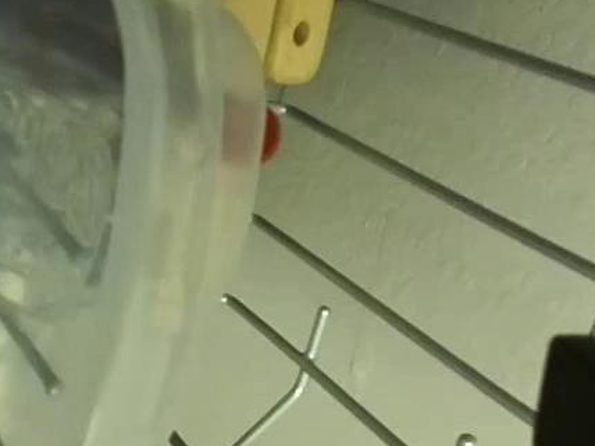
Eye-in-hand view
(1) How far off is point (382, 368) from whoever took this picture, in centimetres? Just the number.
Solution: 48.2
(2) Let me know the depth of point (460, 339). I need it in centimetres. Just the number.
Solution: 45.5
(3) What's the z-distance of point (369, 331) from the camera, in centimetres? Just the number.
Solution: 48.7
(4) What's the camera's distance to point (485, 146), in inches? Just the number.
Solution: 17.8
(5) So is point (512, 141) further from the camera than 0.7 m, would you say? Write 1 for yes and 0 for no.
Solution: 0
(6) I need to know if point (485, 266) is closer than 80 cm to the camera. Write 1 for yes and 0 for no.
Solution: 1
